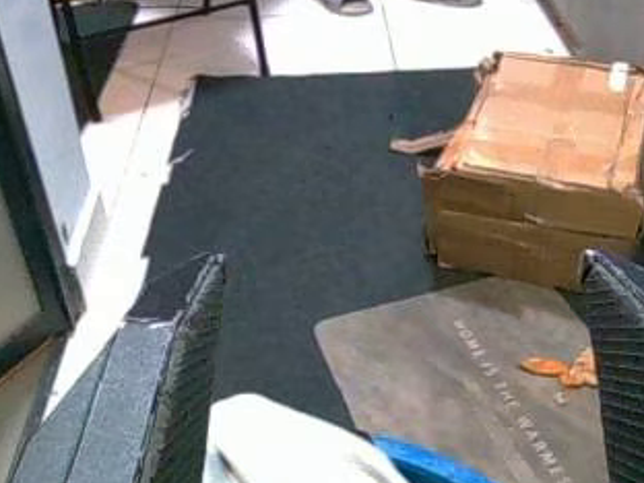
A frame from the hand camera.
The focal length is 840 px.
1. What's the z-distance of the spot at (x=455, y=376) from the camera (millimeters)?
Depth: 1167 millimeters.
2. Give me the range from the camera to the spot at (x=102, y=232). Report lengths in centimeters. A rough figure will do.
142 centimeters from the camera.
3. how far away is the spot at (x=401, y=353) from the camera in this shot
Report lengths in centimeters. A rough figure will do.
Looks like 121 centimeters.
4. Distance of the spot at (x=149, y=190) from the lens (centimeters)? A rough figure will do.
Approximately 155 centimeters.
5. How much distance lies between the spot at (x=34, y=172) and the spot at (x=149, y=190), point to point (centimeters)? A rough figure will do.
Estimated: 42 centimeters.
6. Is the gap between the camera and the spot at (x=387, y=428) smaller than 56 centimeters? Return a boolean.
false
